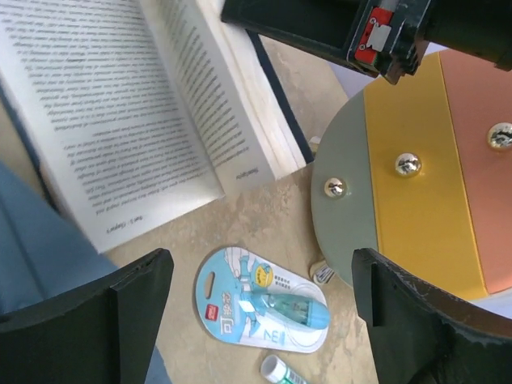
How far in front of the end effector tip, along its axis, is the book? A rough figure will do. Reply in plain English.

Around 177mm to go.

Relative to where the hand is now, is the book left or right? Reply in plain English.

Confirmed: left.

